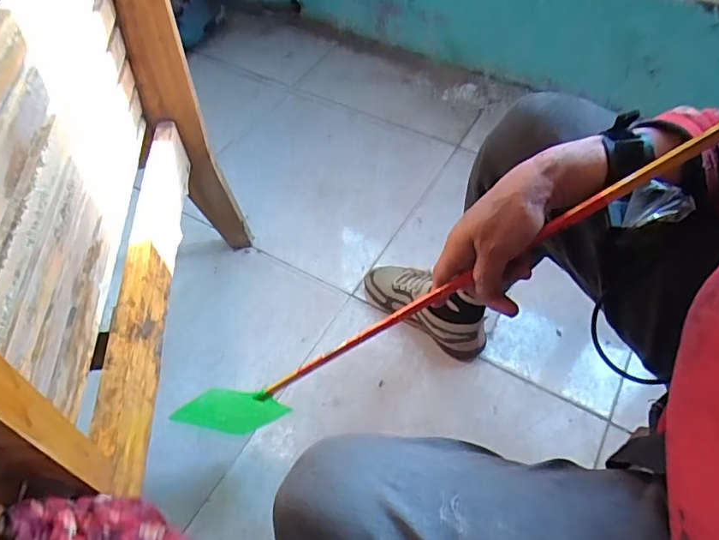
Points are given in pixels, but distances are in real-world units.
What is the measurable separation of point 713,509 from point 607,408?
25.93 inches

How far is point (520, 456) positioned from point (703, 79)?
0.926 metres

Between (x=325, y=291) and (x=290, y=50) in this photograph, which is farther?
(x=290, y=50)

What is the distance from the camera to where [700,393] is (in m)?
0.283

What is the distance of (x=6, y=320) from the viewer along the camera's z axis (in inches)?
15.43

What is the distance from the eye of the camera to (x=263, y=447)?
0.799m

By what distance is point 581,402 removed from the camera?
0.858 meters

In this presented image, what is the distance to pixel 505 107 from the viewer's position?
137.1 cm

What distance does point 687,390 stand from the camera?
0.293 metres

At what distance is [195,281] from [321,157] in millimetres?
436

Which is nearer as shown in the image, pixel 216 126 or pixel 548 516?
pixel 548 516

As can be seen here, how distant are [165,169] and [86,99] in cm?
13.1

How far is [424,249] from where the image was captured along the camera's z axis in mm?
1058

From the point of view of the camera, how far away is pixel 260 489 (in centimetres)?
75.6

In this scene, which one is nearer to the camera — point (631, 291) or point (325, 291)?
point (631, 291)

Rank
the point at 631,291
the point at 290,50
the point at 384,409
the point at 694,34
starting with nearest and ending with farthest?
1. the point at 631,291
2. the point at 384,409
3. the point at 694,34
4. the point at 290,50

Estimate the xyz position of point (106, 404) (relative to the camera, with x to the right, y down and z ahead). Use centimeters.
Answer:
(-26.2, 13.9, 52.5)

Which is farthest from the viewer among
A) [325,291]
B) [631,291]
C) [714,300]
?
[325,291]

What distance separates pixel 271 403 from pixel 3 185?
405 mm

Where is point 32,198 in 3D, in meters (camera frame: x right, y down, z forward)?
(-0.279, -0.061, 0.434)

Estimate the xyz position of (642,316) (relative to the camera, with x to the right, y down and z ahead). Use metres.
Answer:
(0.276, 0.045, 0.498)

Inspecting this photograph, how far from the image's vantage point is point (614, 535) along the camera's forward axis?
34.9 centimetres

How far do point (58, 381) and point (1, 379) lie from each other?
0.599 ft
